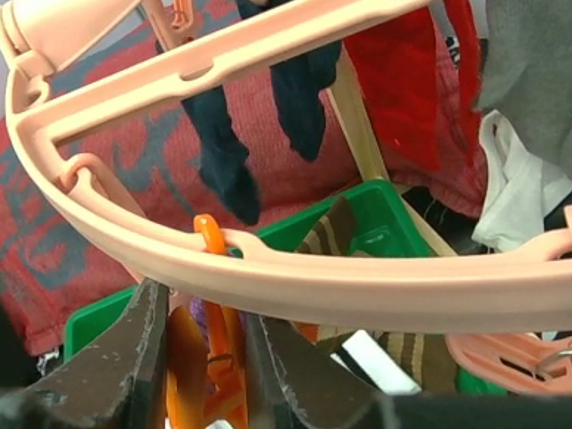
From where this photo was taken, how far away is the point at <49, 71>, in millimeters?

201 mm

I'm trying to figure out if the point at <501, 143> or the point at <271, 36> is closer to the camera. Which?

the point at <271, 36>

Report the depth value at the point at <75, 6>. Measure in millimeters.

199 mm

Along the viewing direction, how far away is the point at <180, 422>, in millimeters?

127 mm

